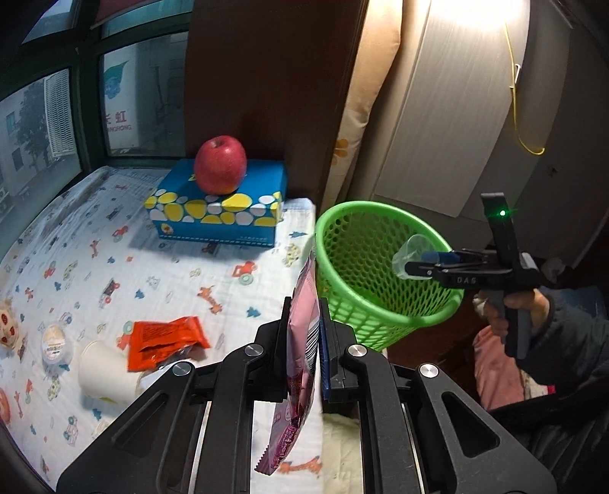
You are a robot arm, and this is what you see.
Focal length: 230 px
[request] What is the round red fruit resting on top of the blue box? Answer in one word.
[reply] Apple
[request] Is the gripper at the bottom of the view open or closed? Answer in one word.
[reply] Closed
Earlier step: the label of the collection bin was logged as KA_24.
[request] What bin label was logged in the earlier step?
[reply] The label was KA_24.
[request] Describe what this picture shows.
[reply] A gripper holds a pink packet near a surface covered in patterned cloth with several items on it, while a person's hand at the right holds another gripper with a clear plastic item over a green basket.
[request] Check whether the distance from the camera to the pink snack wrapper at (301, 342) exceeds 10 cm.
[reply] No.
